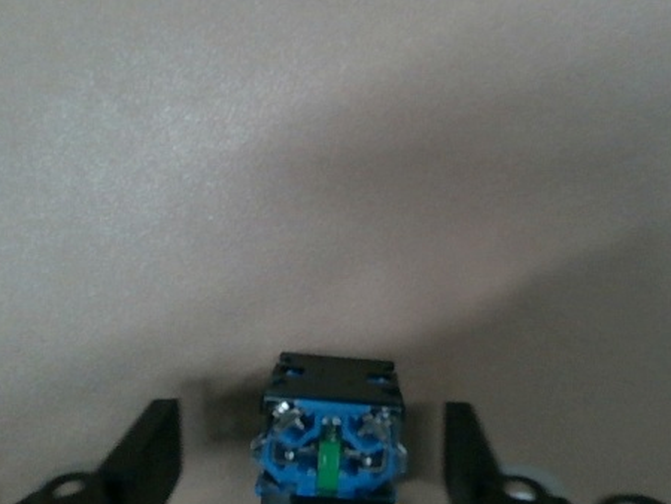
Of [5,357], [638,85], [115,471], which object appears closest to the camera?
[115,471]

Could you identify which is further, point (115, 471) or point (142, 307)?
point (142, 307)

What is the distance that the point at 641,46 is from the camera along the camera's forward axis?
0.145 meters

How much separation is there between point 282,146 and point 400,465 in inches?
3.41

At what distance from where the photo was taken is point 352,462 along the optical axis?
142 millimetres

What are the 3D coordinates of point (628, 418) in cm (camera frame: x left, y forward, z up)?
(-8.3, 16.4, -4.7)

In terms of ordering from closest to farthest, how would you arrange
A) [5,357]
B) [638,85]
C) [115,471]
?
[115,471] → [638,85] → [5,357]

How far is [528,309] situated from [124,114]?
4.84 inches

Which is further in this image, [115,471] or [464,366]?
[464,366]

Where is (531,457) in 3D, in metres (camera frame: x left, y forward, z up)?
(-0.056, 0.167, -0.059)

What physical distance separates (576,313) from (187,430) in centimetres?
11.6

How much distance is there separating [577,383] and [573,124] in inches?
2.85

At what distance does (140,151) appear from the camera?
0.157 metres

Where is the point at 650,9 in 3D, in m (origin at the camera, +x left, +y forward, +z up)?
(-0.082, 0.143, 0.063)

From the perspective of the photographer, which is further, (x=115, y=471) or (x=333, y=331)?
(x=333, y=331)

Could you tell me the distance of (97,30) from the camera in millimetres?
152

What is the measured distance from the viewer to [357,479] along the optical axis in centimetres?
14.1

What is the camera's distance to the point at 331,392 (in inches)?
5.65

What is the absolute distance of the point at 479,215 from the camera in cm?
15.6

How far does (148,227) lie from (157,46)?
0.160ft

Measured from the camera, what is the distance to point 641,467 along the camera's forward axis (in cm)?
16.6

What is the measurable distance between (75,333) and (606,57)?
0.164 meters

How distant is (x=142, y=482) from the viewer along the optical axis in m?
0.133
